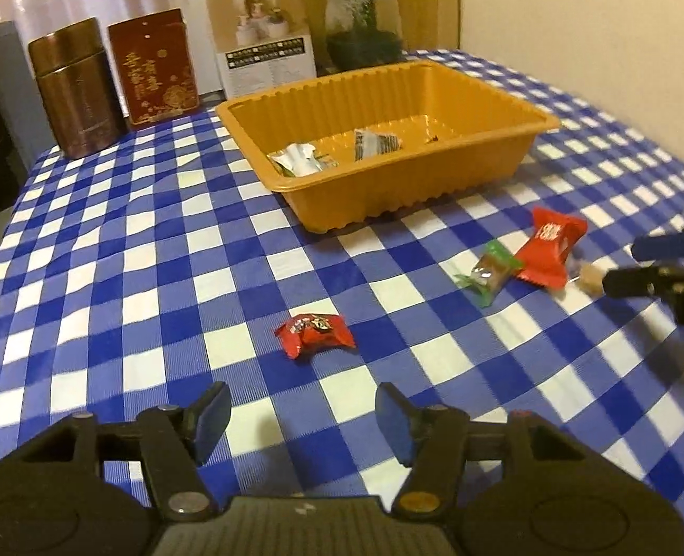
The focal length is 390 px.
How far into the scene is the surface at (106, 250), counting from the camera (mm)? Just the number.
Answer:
297
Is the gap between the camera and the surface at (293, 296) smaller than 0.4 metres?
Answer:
Yes.
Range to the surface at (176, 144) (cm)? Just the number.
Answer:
44.6
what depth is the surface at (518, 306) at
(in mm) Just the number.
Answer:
242
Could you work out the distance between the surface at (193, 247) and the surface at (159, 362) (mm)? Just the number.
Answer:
111
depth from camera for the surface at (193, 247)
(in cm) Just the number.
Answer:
29.6
